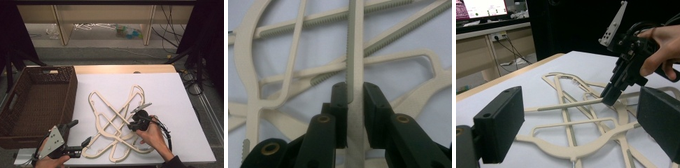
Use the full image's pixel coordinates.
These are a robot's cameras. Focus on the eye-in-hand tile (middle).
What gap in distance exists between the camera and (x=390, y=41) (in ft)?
0.451

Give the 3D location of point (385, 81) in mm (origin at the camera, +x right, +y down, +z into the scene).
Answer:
(39, -2, 129)

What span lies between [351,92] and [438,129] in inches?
2.99

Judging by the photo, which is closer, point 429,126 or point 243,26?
point 429,126

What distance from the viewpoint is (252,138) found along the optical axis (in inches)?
3.73

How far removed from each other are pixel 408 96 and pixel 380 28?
68 millimetres

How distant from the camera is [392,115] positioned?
0.071 metres

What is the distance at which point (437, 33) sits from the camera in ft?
0.438

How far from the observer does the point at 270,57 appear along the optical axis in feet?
0.499

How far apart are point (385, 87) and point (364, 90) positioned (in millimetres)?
44

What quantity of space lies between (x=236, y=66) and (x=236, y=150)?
7.3cm

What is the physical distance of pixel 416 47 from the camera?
0.436 ft

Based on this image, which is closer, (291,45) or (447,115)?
(447,115)

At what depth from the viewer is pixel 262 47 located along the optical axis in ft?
0.515

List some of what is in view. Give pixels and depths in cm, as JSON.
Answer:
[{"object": "ribbed grey-edged bar", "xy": [354, 42], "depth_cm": 10.7}]

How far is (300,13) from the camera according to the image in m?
0.156

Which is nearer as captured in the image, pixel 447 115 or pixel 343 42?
pixel 447 115

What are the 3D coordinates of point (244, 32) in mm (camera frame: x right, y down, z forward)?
(-95, -51, 150)
